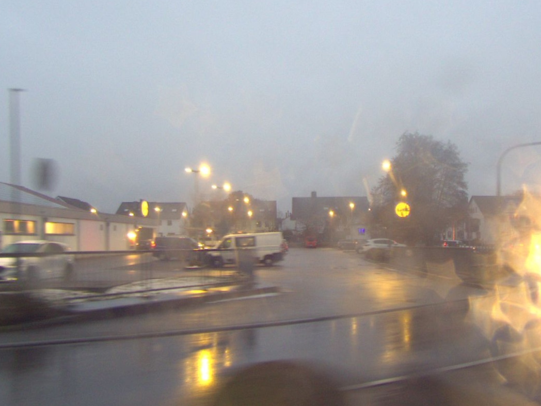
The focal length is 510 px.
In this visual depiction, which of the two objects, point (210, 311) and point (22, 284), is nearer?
point (22, 284)

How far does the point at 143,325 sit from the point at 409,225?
34842 mm

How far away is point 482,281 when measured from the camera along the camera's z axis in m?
16.5

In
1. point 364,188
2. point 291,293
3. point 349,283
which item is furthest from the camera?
point 364,188

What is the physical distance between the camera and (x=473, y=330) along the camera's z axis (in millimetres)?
7748

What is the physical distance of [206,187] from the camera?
121 feet

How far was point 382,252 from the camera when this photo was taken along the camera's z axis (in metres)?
36.1

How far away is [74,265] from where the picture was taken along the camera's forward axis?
32.5 ft

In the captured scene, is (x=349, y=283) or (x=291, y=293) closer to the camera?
(x=291, y=293)

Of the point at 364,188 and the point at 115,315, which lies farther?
the point at 364,188

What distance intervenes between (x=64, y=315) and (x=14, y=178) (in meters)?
9.29

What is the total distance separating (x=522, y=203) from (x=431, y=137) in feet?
173

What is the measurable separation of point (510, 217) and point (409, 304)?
44.9 feet

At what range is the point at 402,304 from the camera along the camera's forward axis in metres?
11.9

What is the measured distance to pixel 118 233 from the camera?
175ft

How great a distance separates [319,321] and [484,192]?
646 inches

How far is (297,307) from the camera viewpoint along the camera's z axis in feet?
35.9

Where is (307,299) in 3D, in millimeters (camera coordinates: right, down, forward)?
(913, 2266, 12289)

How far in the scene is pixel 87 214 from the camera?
1792 inches

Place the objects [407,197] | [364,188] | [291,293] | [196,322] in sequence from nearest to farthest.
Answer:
[196,322]
[291,293]
[407,197]
[364,188]

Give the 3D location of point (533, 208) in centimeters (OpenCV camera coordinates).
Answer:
(1179, 27, 2267)

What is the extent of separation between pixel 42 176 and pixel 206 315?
3.87 metres

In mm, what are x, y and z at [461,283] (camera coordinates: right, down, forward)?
(6235, 2534, 16392)
